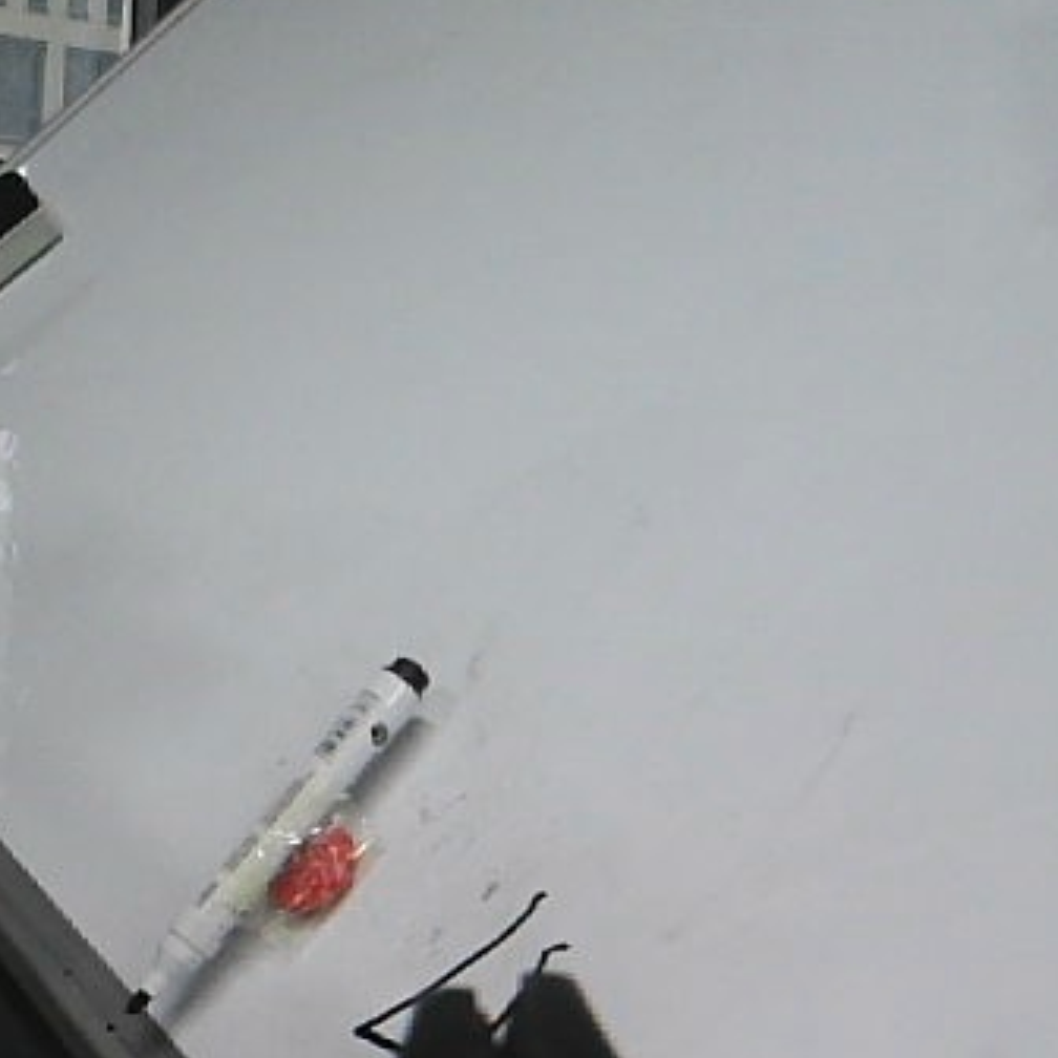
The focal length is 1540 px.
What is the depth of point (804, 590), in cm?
43.8
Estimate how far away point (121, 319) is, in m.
0.747
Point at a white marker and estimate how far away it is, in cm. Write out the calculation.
Pixel: (388, 703)
Edges: (136, 1009), (418, 666)
Size in pixels = √((418 − 136)² + (1009 − 666)²) = 444 px
Actual size ≈ 12.6 cm
Depth = focal length × actual size ÷ size in pixels = 1540 × 12.6 ÷ 444 = 43.7 cm
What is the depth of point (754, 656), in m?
0.432
